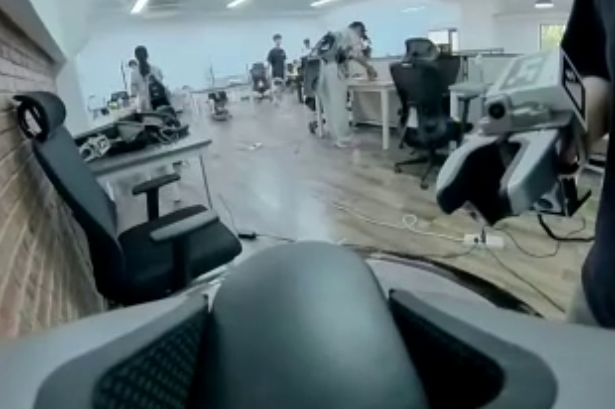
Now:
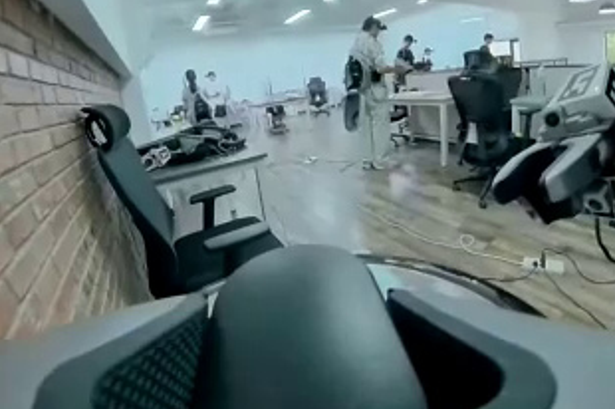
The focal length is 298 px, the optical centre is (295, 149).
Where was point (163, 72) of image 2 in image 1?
[99, 56]
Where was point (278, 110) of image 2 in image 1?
[221, 96]
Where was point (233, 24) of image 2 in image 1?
[173, 7]
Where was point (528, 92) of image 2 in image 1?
[466, 79]
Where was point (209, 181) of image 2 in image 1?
[151, 171]
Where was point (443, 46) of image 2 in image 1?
[383, 34]
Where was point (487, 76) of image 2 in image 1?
[427, 63]
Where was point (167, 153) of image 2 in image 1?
[106, 143]
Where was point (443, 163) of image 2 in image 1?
[385, 147]
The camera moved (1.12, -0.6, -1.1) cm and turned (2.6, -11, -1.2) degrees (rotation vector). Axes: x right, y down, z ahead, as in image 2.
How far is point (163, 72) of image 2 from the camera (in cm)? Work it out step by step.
Same point in image 1: (99, 56)
Lens distortion: too large to triangulate
Estimated depth: about 514.0 cm
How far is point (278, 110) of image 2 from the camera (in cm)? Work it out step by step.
Same point in image 1: (221, 96)
Lens distortion: small
Without the rotation = (221, 96) rotated by (-2.6, 11, 1.2) degrees = (281, 110)
Disparity in x = 281 - 278 = 3 px, too small to triangulate
Estimated depth: about 564.4 cm
